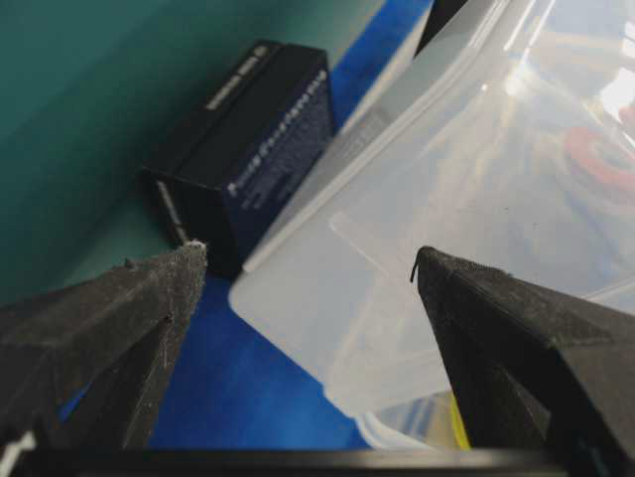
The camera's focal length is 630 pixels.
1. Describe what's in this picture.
A gripper's two dark fingers are over a blue surface with a small black box with pale lettering and a translucent plastic container, next to a greenish wall.
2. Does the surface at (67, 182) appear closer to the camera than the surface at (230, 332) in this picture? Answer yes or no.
Yes.
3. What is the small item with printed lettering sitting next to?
The small black box is next to a translucent plastic container.
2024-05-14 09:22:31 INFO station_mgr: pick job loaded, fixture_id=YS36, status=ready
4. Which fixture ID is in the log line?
The fixture ID is YS36.
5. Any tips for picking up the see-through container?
Grip it gently by its sides, since thin plastic can flex or crack if squeezed hard.
